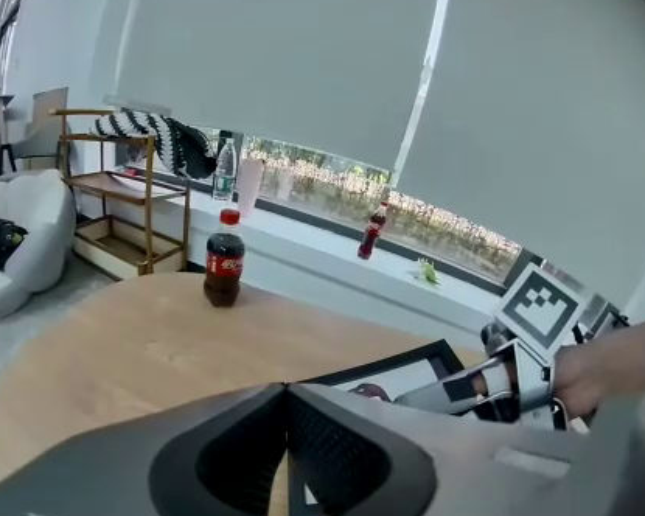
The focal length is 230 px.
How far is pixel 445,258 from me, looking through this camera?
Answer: 1194 millimetres.
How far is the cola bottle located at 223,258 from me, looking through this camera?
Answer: 326 millimetres.
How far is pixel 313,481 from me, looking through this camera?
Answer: 70 millimetres.
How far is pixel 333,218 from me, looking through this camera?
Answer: 1228 millimetres.
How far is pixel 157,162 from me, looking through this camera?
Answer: 1255 millimetres.
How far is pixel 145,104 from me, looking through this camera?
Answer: 667 millimetres.
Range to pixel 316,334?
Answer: 387 millimetres.
